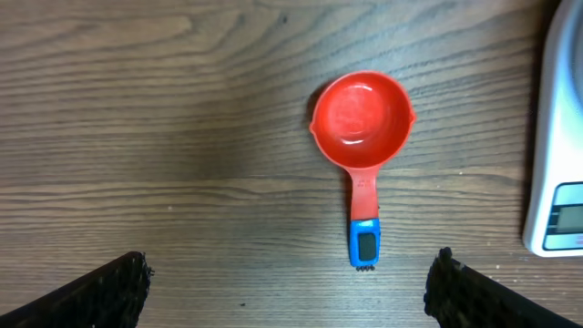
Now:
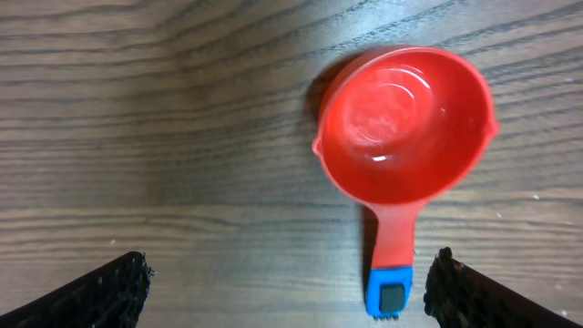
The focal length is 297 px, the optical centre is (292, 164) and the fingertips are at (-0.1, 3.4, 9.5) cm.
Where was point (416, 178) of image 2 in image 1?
[376, 152]
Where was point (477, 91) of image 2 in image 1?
[402, 95]
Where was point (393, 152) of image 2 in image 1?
[362, 138]
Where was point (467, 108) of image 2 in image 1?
[399, 107]
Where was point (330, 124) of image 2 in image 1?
[320, 118]
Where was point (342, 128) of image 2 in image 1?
[329, 123]
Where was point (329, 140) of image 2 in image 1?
[320, 127]
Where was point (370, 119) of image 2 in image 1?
[346, 118]
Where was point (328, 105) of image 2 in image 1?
[317, 105]
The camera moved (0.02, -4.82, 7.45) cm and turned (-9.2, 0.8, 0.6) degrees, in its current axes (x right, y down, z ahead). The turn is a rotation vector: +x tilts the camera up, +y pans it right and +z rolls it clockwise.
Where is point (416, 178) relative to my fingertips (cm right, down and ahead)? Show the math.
Match in image 1: (376, 152)
Lens distortion: small
With the camera's turn undone = (376, 152) rotated by (9.2, -0.8, -0.6) degrees = (373, 103)
Shift in y = 103 - 178 = -75 px
Pixels from centre = 103 - 164 = -61 px
Depth = (focal length * move down - pixels from centre * move ahead) / shift = (297 * (-4.82) - (-61) * 7.45) / (-75) = (-1431.54 - (-454.45)) / (-75) = -977.09 / (-75) = 13.0 cm
Right of the camera = (x - centre x) * depth / focal length = (416 - 292) * 13.0 / 297 = 5.4 cm
Down from the camera = (y - centre y) * depth / focal length = (178 - 164) * 13.0 / 297 = 0.6 cm
Offset = (right, down, depth) - fingertips = (5.4, 0.6, 13.0) - (-0.1, 3.4, 9.5) = (5.5, -2.8, 3.5) cm
If I closed now, would that point be between the fingertips? no
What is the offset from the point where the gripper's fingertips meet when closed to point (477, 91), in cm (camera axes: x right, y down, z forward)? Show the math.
Match in image 1: (402, 95)
Lens distortion: small
With the camera's turn undone = (402, 95) rotated by (9.2, -0.8, -0.6) degrees = (402, 42)
Shift in x = 402 - 477 = -75 px
Pixels from centre = 402 - 292 = 110 px
Depth = (focal length * move right - pixels from centre * move ahead) / shift = (297 * 0.02 - 110 * 7.45) / (-75) = (5.94 - 819.5) / (-75) = -813.56 / (-75) = 10.8 cm
Right of the camera = (x - centre x) * depth / focal length = (477 - 292) * 10.8 / 297 = 6.7 cm
Down from the camera = (y - centre y) * depth / focal length = (91 - 164) * 10.8 / 297 = -2.7 cm
Offset = (right, down, depth) - fingertips = (6.7, -2.7, 10.8) - (-0.1, 3.4, 9.5) = (6.8, -6.1, 1.3) cm
If I closed now, would that point be between the fingertips? no
